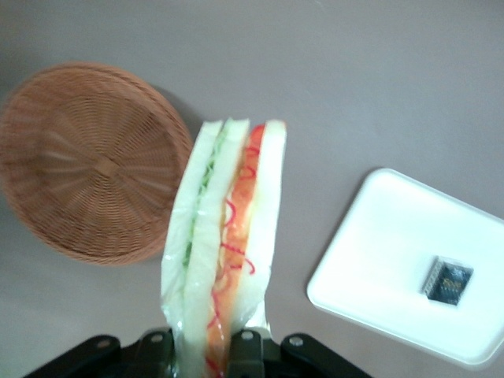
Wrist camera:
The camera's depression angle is 76°.
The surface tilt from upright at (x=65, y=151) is 89°.
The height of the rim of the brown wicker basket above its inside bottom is 4.1 centimeters.
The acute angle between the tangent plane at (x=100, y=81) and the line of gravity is 28°.
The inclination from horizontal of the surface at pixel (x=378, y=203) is 1°.
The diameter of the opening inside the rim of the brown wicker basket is 27.2 centimeters.
